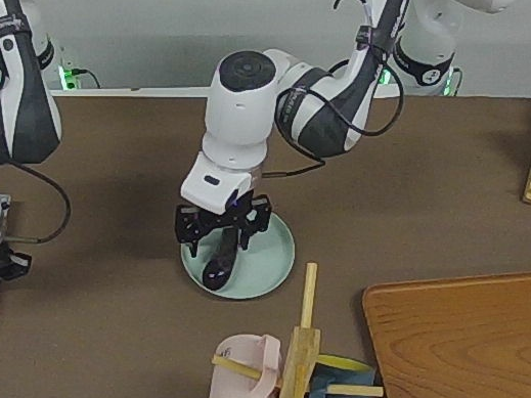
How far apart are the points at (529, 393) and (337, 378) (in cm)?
38.7
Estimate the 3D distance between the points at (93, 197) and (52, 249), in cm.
12.1
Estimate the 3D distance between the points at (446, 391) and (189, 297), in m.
0.401
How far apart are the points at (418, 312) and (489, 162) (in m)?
0.363
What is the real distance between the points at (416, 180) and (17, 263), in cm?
69.6
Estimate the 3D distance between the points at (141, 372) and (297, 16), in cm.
128.3
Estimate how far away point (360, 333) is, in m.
0.955
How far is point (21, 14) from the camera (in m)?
0.752
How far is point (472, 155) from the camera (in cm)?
117.0
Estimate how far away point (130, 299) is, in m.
0.984
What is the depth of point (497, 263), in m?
1.028
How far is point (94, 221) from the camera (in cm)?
106.9
